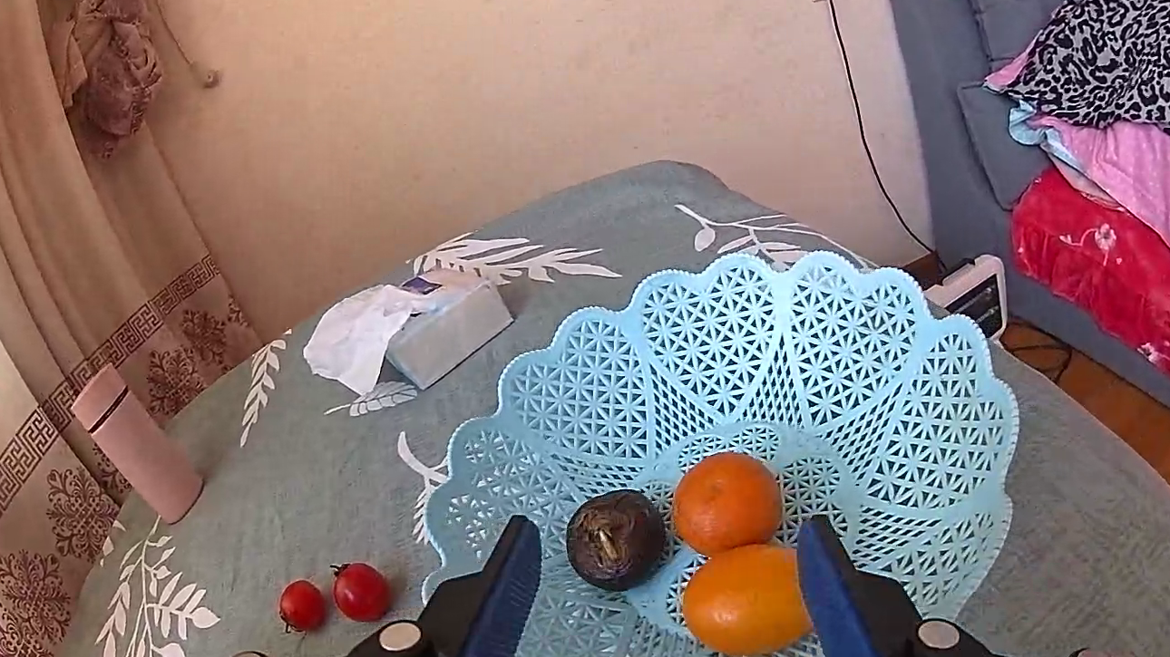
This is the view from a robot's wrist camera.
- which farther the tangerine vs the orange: the tangerine
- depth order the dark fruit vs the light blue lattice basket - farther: the light blue lattice basket
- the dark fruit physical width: 40 millimeters
